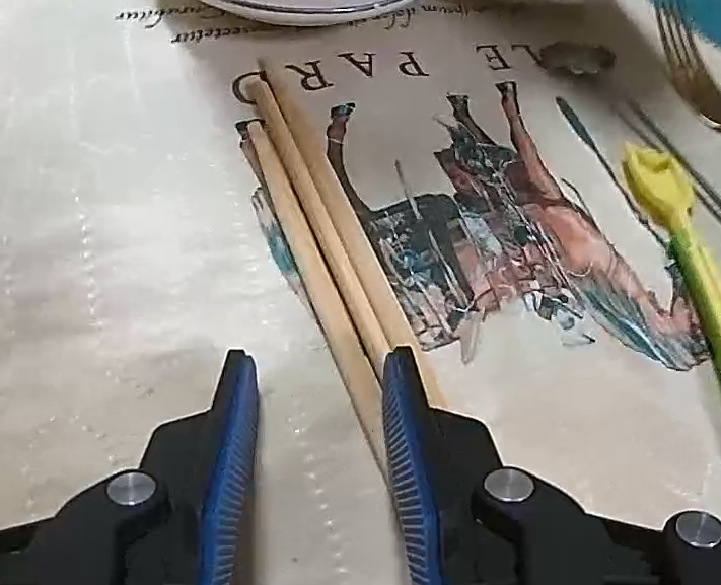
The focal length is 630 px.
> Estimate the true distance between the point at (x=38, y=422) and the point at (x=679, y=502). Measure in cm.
14.5 cm.
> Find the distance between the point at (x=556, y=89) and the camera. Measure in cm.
19.7 cm.
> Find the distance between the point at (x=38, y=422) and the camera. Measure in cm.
11.6 cm.
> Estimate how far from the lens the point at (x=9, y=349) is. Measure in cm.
12.2 cm.
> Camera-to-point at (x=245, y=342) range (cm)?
13.5 cm.
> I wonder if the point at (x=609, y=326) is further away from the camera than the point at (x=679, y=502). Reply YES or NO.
YES.
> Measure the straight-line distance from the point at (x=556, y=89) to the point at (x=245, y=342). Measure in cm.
13.6 cm.
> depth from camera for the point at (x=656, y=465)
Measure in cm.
13.4 cm.
